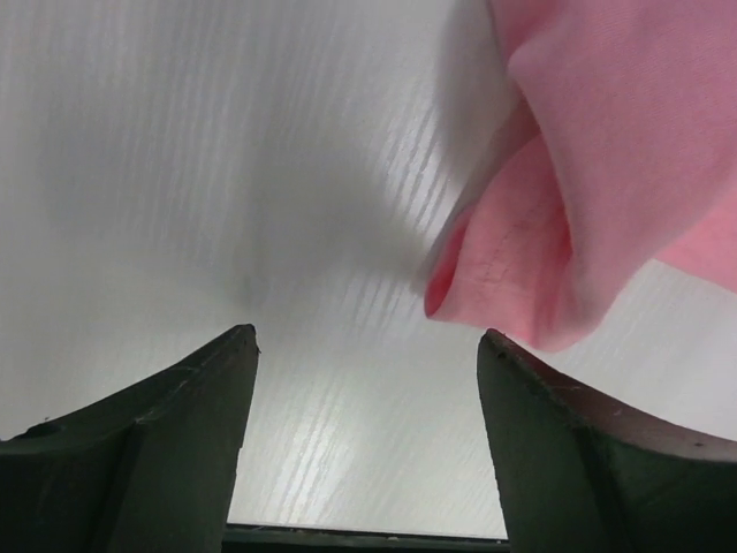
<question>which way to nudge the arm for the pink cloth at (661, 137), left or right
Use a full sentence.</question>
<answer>Measured against the claw, the pink cloth at (661, 137) lies right.</answer>
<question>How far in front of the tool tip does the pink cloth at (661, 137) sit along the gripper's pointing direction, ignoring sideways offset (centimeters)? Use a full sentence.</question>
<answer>Looking down the gripper's axis, the fingertips are behind the pink cloth at (661, 137) by 1.6 cm.</answer>
